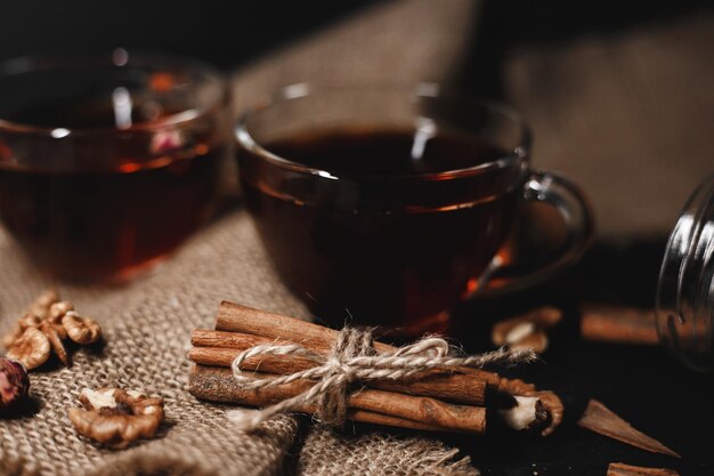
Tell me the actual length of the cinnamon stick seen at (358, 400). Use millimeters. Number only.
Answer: 85
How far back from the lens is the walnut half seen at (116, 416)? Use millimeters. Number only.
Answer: 354
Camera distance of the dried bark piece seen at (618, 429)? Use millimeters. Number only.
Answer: 382
